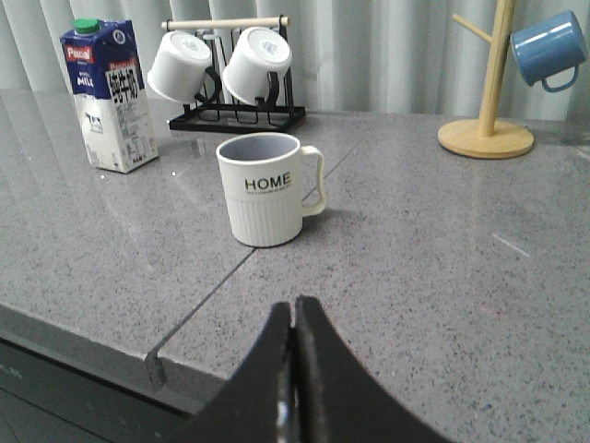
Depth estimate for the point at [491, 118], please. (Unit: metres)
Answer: approx. 0.632 m
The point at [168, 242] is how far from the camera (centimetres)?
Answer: approx. 49.1 cm
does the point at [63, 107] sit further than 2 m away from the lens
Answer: nope
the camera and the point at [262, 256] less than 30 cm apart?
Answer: nope
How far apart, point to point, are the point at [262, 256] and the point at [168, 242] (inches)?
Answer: approx. 4.4 in
